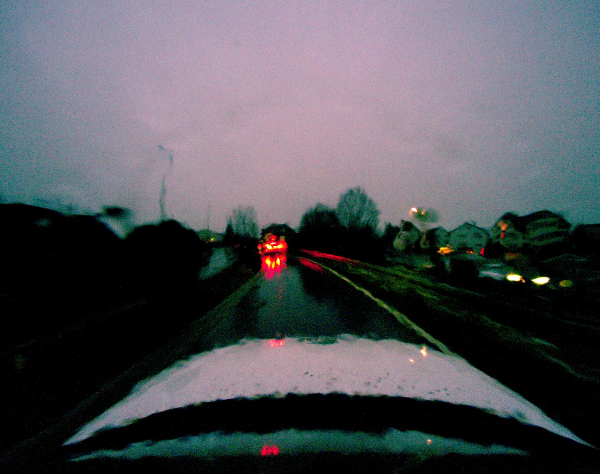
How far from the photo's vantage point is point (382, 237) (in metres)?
41.2

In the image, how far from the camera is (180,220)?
5.99 meters

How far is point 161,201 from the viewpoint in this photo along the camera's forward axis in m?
17.7

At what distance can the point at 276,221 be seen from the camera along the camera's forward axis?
205 ft

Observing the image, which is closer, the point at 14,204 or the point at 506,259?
the point at 14,204

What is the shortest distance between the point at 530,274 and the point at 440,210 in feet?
55.9

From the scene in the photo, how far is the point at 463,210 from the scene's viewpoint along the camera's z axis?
637cm

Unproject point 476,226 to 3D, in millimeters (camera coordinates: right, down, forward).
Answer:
(53698, -3101, 72172)

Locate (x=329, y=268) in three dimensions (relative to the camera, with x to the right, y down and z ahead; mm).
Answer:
(1783, 1851, 14468)

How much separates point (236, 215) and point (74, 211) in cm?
812

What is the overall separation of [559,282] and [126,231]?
26.4 metres

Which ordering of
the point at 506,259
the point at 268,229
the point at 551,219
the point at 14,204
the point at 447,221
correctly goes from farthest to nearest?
the point at 551,219, the point at 268,229, the point at 506,259, the point at 14,204, the point at 447,221

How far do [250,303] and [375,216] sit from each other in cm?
1857

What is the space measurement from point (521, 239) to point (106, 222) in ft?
311

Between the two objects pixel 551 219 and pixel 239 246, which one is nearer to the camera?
pixel 239 246

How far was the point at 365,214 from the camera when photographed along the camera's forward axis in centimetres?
2289

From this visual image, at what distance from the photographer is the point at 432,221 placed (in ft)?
22.1

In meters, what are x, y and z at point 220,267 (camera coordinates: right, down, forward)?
(-3.40, 1.29, 10.84)

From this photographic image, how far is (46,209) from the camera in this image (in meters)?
12.3

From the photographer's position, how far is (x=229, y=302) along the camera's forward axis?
6266mm

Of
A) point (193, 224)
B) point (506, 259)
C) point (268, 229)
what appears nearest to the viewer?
point (193, 224)

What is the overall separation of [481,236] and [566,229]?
24.3 meters

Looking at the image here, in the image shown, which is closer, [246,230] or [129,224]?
[246,230]
